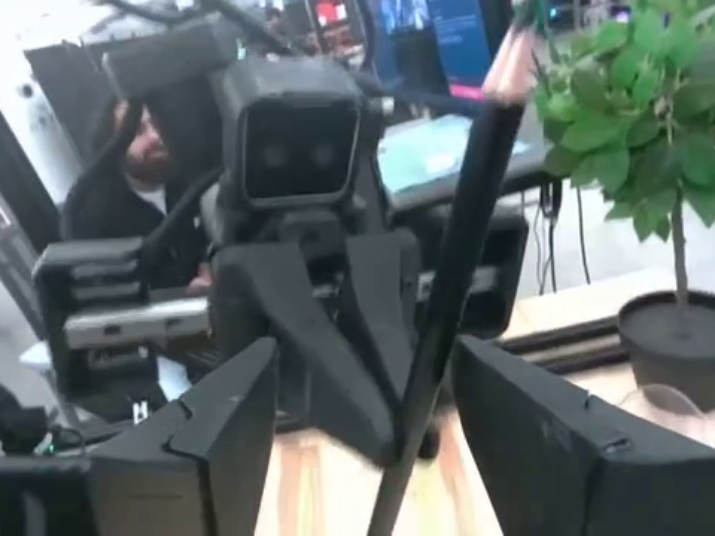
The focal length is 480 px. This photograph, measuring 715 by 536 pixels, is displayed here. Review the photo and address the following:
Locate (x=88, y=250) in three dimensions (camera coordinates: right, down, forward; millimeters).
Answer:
(-92, -6, 158)

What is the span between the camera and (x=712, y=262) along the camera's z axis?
217.6cm

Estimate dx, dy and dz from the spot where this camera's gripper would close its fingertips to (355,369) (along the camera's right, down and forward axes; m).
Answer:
(-0.002, 0.009, 0.025)

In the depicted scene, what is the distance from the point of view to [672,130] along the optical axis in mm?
366

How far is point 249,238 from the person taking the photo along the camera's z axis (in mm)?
181

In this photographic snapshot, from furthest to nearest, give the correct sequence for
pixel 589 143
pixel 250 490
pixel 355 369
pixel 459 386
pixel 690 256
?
pixel 690 256 → pixel 589 143 → pixel 355 369 → pixel 459 386 → pixel 250 490

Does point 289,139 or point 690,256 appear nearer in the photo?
point 289,139

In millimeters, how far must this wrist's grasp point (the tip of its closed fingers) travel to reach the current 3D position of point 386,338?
35

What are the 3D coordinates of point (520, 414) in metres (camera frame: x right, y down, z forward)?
(0.025, 0.023, 0.078)

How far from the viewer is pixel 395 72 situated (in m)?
1.127

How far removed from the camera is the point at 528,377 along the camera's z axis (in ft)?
0.274

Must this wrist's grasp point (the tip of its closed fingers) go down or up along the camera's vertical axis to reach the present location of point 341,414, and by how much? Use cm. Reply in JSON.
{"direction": "down", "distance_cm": 2.1}

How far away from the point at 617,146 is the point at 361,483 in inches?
17.65

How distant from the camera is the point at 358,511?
55.0 cm

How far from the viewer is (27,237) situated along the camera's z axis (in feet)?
1.675

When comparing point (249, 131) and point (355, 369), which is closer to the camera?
point (355, 369)

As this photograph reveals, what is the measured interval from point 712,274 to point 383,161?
1.727m

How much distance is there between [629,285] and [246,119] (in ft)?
2.519

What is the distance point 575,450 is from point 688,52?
1.310 ft

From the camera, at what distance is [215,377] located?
0.265 ft

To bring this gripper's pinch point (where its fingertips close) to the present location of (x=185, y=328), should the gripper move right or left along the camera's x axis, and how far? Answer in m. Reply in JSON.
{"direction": "left", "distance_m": 0.064}

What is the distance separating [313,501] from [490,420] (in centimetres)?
55.4

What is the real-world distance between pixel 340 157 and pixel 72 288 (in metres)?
0.105

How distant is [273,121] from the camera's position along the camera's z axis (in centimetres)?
16.6

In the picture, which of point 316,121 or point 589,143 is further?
point 589,143

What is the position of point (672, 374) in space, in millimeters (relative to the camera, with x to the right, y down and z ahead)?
(326, 111, 527)

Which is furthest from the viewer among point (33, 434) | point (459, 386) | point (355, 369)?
point (33, 434)
